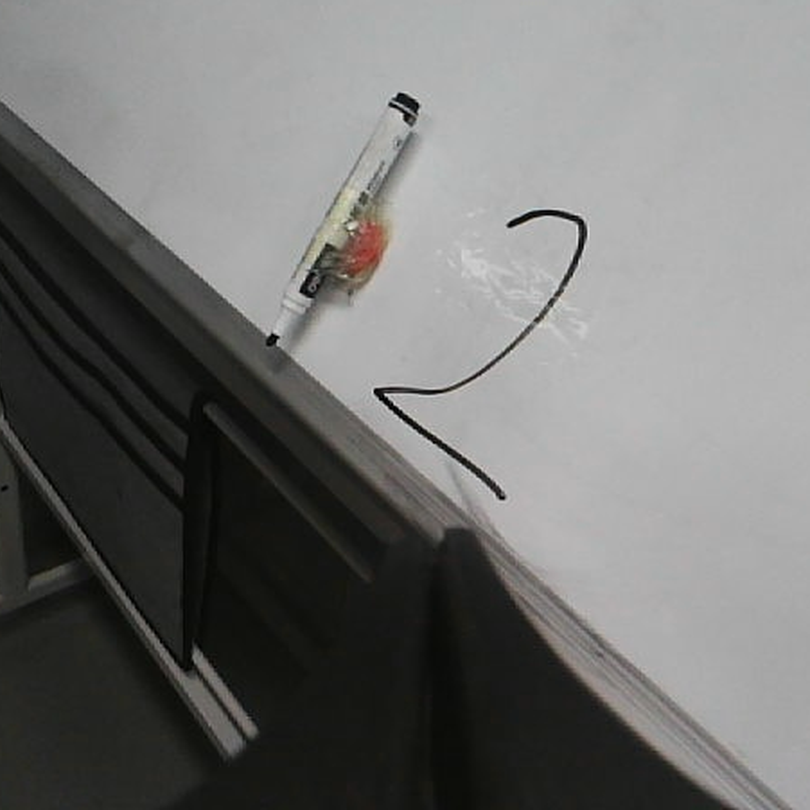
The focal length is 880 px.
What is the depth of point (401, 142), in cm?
42.5
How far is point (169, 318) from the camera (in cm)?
52.9
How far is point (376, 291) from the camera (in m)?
0.430
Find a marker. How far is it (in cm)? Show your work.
Position in the image: (354, 198)
Endpoints: (269, 346), (412, 97)
Size in the image = √((412 − 269)² + (346 − 97)²) = 287 px
Physical size ≈ 13.9 cm
Distance = focal length × physical size / size in the image = 880 × 13.9 / 287 = 42.6 cm
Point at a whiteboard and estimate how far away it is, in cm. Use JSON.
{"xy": [746, 440], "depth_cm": 32.2}
